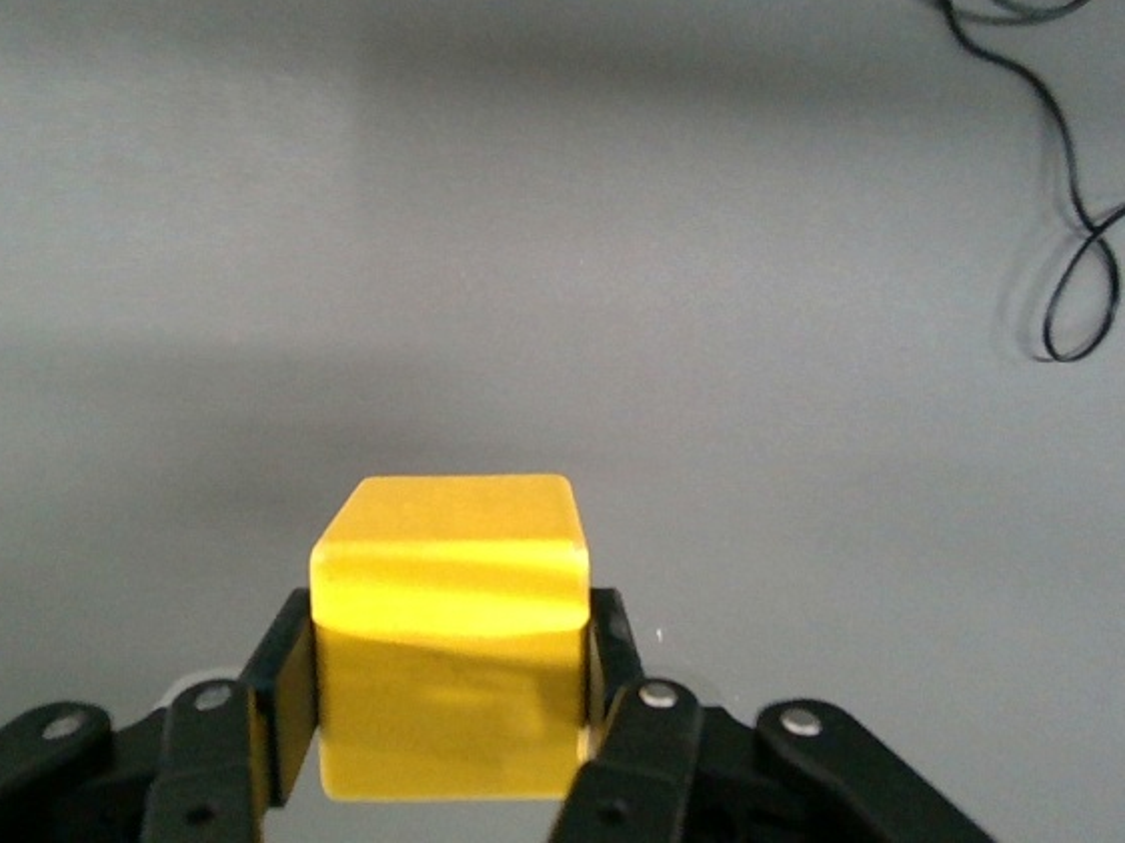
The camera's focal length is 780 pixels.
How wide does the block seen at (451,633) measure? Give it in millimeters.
About 48 mm.

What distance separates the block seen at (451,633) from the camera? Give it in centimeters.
About 13.6 cm.

